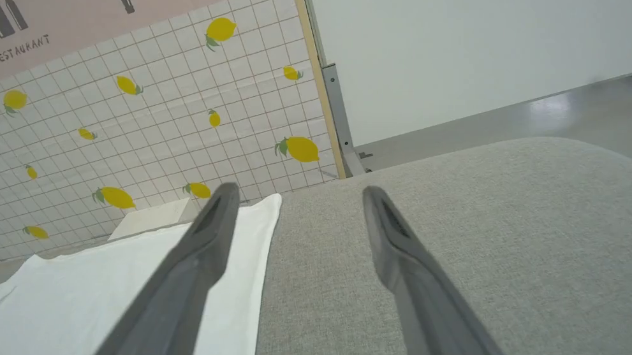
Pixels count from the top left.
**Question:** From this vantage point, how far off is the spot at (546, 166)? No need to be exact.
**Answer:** 326mm

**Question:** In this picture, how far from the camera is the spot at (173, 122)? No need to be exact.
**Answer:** 823mm

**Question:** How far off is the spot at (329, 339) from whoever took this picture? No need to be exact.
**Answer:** 211mm

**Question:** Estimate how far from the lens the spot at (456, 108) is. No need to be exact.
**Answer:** 1057mm

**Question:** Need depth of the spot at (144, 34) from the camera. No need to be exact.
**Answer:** 709mm

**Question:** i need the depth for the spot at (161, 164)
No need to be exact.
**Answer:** 885mm

